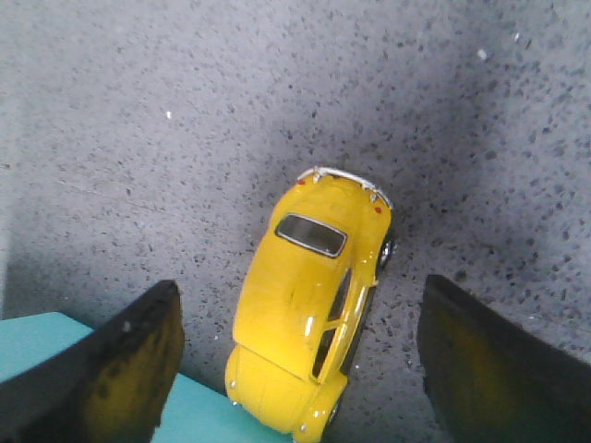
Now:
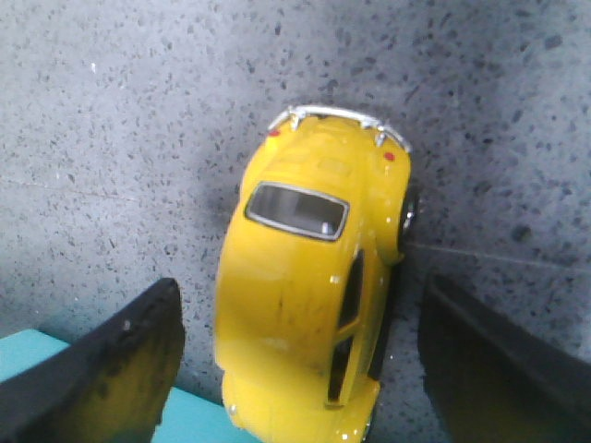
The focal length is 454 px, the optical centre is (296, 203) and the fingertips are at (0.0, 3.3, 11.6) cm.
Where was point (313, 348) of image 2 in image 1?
[309, 329]
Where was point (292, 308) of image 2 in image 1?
[299, 299]
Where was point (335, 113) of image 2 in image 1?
[345, 176]
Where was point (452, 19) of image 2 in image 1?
[429, 130]
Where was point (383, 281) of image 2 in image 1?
[361, 297]
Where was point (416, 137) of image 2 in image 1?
[398, 201]
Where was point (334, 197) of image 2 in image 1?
[338, 230]
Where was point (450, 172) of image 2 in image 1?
[417, 228]
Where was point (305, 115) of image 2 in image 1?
[324, 174]
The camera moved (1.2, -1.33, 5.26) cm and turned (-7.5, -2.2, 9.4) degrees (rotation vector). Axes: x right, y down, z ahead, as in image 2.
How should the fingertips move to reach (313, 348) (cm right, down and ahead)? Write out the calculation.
Match in image 1: (309, 329)
Lens distortion: small
With the camera's turn undone = (309, 329) rotated by (7.5, 2.2, -9.4) degrees = (341, 262)
Disparity in y = 262 - 348 = -86 px
Pixels from centre = 262 - 203 = 59 px
Depth = (focal length * move down - pixels from centre * move ahead) / disparity = (454 * (-1.33) - 59 * 5.26) / (-86) = (-603.82 - 310.34) / (-86) = -914.16 / (-86) = 10.6 cm
Right of the camera = (x - centre x) * depth / focal length = (313 - 296) * 10.6 / 454 = 0.4 cm
Down from the camera = (y - centre y) * depth / focal length = (348 - 203) * 10.6 / 454 = 3.4 cm
From the fingertips = (right, down, depth) - fingertips = (0.4, 3.4, 10.6) - (0.0, 3.3, 11.6) = (0.4, 0.1, -1.0) cm
Would closing now pinch that exact spot? yes
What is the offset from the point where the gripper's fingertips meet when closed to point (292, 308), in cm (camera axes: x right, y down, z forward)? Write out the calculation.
Match in image 1: (299, 299)
Lens distortion: small
With the camera's turn undone = (299, 299) rotated by (7.5, 2.2, -9.4) degrees = (327, 235)
Disparity in y = 235 - 308 = -73 px
Pixels from centre = 235 - 203 = 32 px
Depth = (focal length * move down - pixels from centre * move ahead) / disparity = (454 * (-1.33) - 32 * 5.26) / (-73) = (-603.82 - 168.32) / (-73) = -772.14 / (-73) = 10.6 cm
Right of the camera = (x - centre x) * depth / focal length = (292 - 296) * 10.6 / 454 = -0.1 cm
Down from the camera = (y - centre y) * depth / focal length = (308 - 203) * 10.6 / 454 = 2.5 cm
From the fingertips = (right, down, depth) - fingertips = (-0.1, 2.5, 10.6) - (0.0, 3.3, 11.6) = (-0.1, -0.8, -1.0) cm
Would closing now pinch that exact spot? maybe
